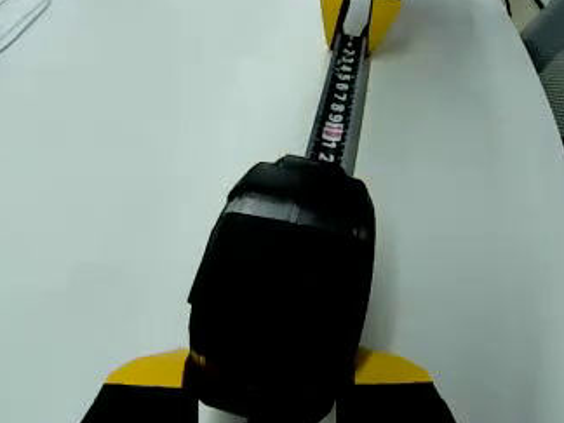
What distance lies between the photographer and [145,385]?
88mm

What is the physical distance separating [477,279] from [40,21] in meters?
0.497

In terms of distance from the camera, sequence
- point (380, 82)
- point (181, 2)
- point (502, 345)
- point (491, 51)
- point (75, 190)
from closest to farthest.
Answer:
point (502, 345) → point (75, 190) → point (380, 82) → point (491, 51) → point (181, 2)

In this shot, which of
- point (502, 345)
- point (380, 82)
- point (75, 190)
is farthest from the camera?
point (380, 82)

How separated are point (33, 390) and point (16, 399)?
0.55 inches

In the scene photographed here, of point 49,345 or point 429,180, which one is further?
point 429,180

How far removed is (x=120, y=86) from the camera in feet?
0.823

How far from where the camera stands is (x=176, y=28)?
29.2cm

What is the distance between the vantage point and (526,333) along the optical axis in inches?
6.03

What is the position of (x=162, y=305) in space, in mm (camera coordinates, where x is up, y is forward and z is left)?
(-46, 167, 57)

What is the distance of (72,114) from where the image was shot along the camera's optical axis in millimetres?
236

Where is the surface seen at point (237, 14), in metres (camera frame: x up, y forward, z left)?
(0.179, 0.301, 0.041)

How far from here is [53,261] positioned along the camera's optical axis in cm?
17.6

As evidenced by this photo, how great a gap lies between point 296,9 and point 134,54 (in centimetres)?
15.3

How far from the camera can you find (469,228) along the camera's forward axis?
7.30 inches

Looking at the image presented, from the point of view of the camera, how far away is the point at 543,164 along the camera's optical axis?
8.18 inches

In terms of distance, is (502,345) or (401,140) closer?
(502,345)

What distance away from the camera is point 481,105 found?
0.772ft

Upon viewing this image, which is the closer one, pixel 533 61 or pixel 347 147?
pixel 347 147

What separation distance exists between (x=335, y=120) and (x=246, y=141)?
5.5cm

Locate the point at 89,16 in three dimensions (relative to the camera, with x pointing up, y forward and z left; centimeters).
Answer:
(20.8, 32.0, 21.1)

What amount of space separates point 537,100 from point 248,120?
23.6cm

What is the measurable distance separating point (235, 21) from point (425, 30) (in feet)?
0.568
